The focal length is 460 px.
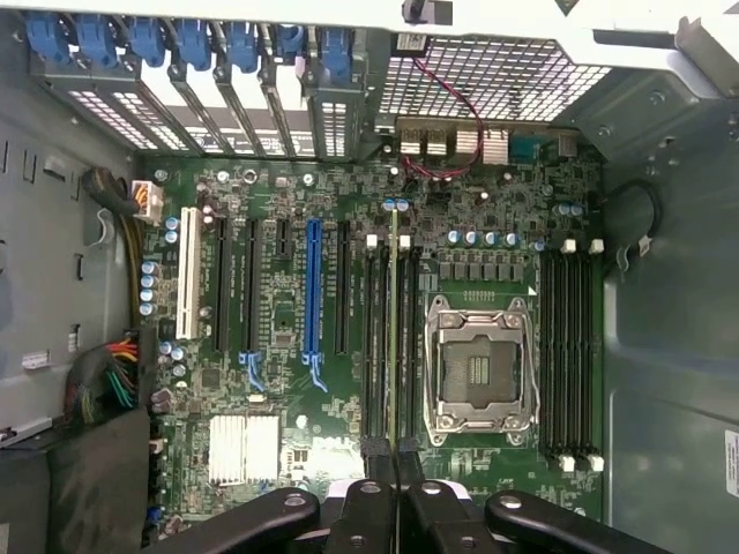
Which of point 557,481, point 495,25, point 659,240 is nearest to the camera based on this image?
point 495,25

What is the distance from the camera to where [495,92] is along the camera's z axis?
25.3cm

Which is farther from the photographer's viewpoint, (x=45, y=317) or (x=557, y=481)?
(x=557, y=481)

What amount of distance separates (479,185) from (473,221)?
26 mm

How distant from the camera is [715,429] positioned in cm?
22.9

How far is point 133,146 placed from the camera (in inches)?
11.54

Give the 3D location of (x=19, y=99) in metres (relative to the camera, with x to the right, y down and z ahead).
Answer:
(-0.154, -0.081, 0.198)

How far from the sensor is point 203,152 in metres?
0.305

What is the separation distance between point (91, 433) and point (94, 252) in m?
0.105

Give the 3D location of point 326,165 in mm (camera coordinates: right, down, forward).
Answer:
(-30, -82, 319)

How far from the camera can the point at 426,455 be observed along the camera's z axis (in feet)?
1.026

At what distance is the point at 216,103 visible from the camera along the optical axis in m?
0.231

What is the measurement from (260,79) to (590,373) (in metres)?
0.284

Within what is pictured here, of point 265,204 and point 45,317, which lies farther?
point 265,204

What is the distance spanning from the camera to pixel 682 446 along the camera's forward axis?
25.1 cm

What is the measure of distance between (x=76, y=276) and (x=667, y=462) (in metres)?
0.351

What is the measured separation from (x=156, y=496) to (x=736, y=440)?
1.094 feet

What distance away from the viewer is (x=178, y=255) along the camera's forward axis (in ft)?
1.004

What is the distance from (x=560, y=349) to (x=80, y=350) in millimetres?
304

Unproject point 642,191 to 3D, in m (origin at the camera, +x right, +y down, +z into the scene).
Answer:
(0.173, -0.058, 0.285)

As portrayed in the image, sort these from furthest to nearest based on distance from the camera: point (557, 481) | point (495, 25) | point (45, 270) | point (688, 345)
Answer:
point (557, 481)
point (688, 345)
point (45, 270)
point (495, 25)

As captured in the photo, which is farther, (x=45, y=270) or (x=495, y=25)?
(x=45, y=270)

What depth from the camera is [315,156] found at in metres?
0.308
